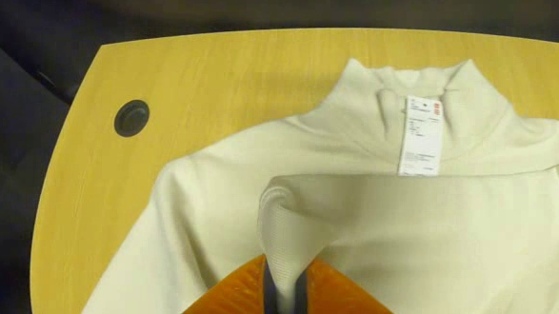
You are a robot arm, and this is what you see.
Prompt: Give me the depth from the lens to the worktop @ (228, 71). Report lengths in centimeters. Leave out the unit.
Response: 37.0

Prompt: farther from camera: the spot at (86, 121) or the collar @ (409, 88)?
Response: spot at (86, 121)

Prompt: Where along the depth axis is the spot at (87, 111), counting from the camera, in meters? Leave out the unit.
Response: 0.397

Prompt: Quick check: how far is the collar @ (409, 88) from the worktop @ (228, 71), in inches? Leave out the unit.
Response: 8.7

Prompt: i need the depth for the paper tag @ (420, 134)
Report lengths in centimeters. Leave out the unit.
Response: 27.7

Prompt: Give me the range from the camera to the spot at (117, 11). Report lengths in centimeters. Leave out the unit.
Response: 35.7

